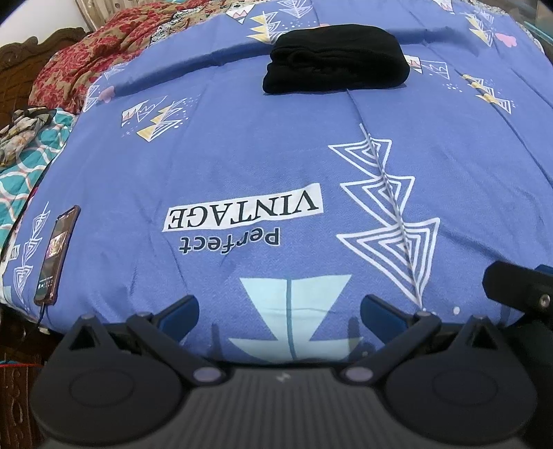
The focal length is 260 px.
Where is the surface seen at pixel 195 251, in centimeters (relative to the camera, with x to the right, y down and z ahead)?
(-8.3, 1.3, 23.3)

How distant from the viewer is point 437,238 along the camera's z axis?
0.642 ft

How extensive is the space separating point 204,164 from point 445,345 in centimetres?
30.2

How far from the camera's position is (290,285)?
0.657ft

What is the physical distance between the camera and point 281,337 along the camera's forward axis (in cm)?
18.1

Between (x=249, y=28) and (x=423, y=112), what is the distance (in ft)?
1.492

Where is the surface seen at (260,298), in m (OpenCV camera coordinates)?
(-0.018, 0.047, 0.196)

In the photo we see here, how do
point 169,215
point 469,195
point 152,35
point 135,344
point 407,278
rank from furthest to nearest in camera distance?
1. point 152,35
2. point 169,215
3. point 469,195
4. point 407,278
5. point 135,344

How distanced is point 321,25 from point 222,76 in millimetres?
254

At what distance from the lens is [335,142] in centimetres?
28.2

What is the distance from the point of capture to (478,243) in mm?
181

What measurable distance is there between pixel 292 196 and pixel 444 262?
0.505 ft

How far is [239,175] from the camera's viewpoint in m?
0.279

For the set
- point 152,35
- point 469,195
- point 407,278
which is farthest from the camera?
point 152,35

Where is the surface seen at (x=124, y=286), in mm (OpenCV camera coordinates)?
(-158, 49, 218)

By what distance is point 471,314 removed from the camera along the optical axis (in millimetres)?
160

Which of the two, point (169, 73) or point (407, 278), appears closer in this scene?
point (407, 278)

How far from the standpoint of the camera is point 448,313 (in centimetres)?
16.5

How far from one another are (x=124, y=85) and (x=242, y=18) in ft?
1.191

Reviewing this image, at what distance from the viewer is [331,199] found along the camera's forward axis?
23.9 cm

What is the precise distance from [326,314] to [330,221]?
0.275 feet

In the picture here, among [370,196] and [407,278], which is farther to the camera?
[370,196]

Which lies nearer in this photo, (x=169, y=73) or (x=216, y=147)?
(x=216, y=147)
